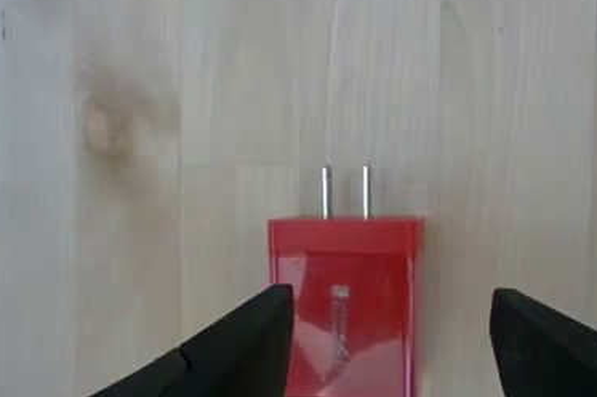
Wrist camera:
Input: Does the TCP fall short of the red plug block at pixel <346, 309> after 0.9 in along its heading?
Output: Yes
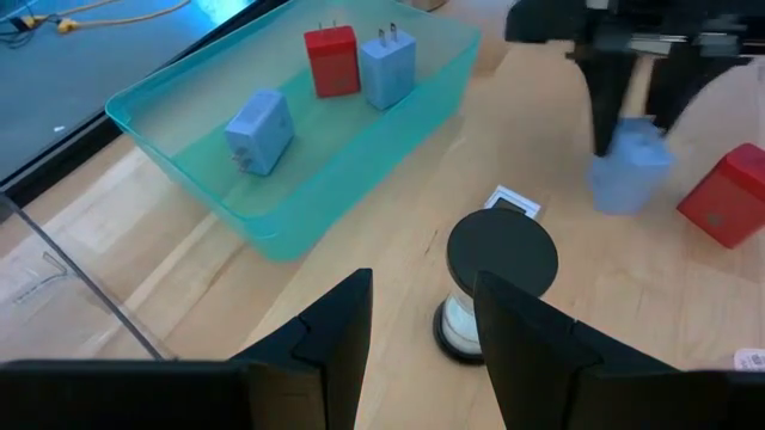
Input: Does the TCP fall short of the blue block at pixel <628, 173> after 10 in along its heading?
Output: No
